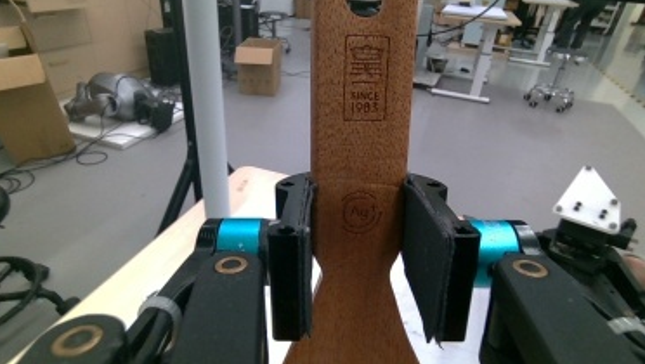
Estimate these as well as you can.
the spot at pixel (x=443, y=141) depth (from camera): 2.5 m
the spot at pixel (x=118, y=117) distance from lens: 2.3 m
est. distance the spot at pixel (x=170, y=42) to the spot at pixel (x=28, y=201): 1.7 m
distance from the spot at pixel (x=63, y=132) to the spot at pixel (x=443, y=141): 2.2 m
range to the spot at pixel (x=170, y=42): 2.8 m
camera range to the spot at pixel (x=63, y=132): 1.9 m
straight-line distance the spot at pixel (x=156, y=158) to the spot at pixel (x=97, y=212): 0.5 m
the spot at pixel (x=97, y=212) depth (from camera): 1.6 m
